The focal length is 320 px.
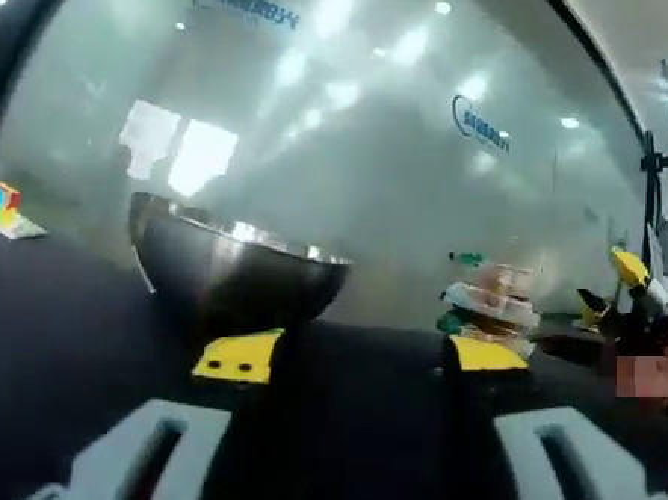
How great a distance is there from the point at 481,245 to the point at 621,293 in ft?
5.370

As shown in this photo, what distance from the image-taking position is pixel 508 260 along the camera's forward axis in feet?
2.678

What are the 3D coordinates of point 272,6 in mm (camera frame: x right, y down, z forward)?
(-129, -456, 472)

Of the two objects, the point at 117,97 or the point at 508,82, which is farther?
the point at 508,82

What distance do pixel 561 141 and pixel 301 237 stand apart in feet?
3.353

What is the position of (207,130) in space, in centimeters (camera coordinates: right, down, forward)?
(-21.2, -18.9, 47.2)

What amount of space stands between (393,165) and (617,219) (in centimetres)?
161.1

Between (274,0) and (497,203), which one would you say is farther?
(497,203)

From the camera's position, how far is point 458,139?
26.93 inches

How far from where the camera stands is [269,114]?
0.508 metres

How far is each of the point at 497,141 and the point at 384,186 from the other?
39.9cm

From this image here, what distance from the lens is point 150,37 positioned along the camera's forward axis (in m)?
0.397

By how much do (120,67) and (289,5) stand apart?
345mm

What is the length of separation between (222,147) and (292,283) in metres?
0.322

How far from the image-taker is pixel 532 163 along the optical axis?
826 mm

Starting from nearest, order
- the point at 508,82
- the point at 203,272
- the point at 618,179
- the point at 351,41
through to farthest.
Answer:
the point at 203,272 → the point at 351,41 → the point at 508,82 → the point at 618,179

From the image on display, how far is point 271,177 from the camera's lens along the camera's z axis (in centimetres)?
52.7

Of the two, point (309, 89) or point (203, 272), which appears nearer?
point (203, 272)

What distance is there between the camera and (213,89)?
0.463m

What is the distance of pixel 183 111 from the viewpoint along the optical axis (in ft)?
1.474

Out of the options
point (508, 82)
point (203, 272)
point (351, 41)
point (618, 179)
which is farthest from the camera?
point (618, 179)

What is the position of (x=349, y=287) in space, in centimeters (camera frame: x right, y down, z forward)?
(3.0, 7.3, 61.7)

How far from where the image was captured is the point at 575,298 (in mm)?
1073
